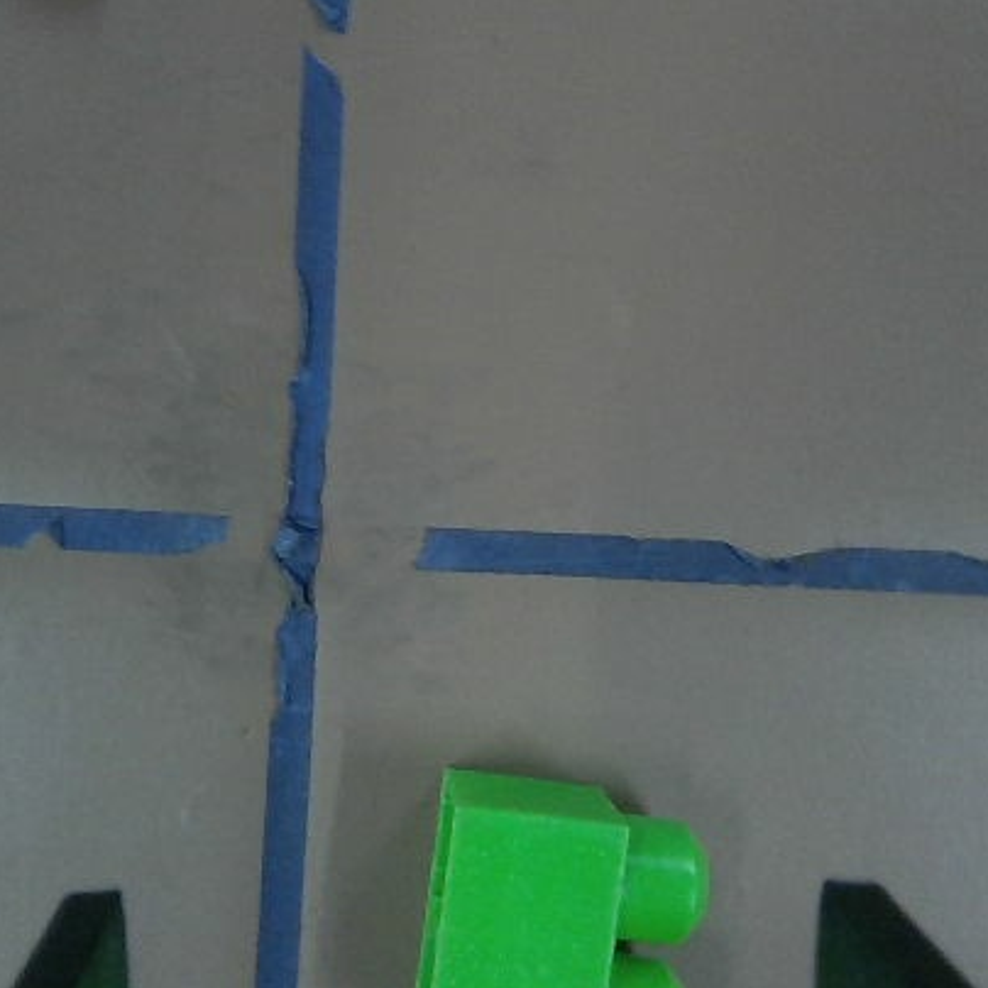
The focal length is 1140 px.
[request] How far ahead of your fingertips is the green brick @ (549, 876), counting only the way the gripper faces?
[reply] ~7.3 cm.
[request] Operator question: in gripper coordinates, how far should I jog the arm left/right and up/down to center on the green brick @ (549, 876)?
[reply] Right: 2.3 cm, down: 2.8 cm.
